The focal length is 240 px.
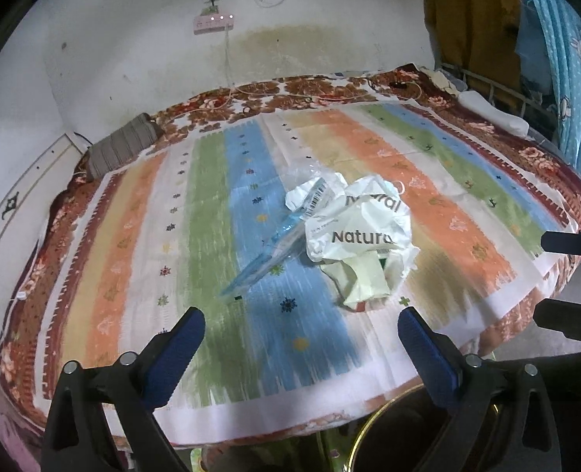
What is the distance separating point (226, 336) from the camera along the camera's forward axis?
284 millimetres

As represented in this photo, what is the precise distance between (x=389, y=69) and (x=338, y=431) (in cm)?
147.9

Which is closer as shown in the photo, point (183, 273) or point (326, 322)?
point (326, 322)

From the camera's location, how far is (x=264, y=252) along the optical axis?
0.262 m

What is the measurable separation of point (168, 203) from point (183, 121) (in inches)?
23.41

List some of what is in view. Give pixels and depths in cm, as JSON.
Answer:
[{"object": "bed", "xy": [149, 236], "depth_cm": 44.2}]

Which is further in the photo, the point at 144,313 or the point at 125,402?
the point at 144,313

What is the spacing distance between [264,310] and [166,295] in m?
0.166

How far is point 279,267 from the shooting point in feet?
1.146

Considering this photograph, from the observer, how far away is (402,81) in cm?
91.5

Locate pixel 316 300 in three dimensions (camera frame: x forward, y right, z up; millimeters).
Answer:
(304, 33, -84)

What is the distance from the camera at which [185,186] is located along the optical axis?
1.815 feet

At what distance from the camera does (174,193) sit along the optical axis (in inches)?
21.33

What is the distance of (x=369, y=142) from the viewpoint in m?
0.591

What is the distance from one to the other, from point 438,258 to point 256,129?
2.137ft

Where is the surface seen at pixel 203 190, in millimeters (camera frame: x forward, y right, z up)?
(526, -204, 107)

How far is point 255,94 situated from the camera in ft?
3.096

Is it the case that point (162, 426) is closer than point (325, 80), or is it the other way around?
point (162, 426)
